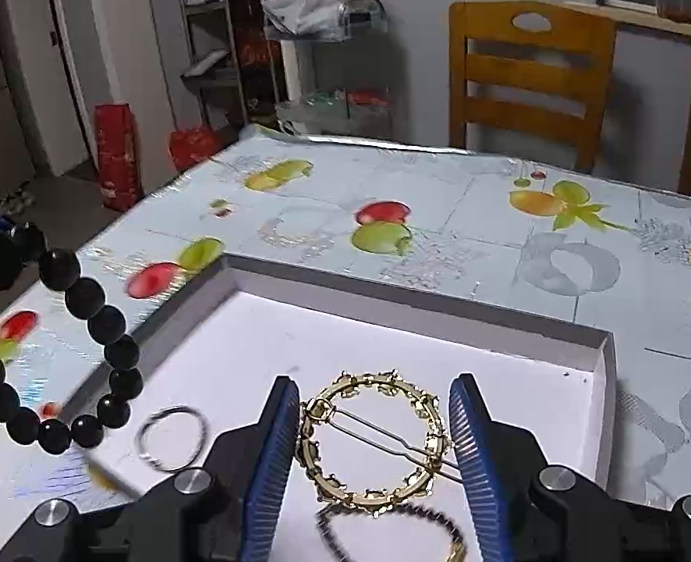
### What's the camera's distance to the spot at (x=28, y=488)? Answer in a sentence.
The spot at (x=28, y=488) sits about 0.25 m away.

### From where this photo was taken, how far away is the spot at (x=149, y=101)? Answer in a sentence.
I'd estimate 2.24 m.

### hey which is further back, the spot at (x=302, y=43) or the spot at (x=7, y=449)
Answer in a sentence.
I'd go with the spot at (x=302, y=43).

### Could you estimate how far the spot at (x=563, y=218) is from the camera? Tell me briefly.
0.43 m from the camera.

### which one closer to camera, the spot at (x=89, y=21) or the spot at (x=329, y=2)? Answer in a sentence.
The spot at (x=329, y=2) is the nearer one.

### what's the real distance the spot at (x=563, y=218) to the spot at (x=7, y=449)
Tell me briefly.
Roughly 0.52 m.

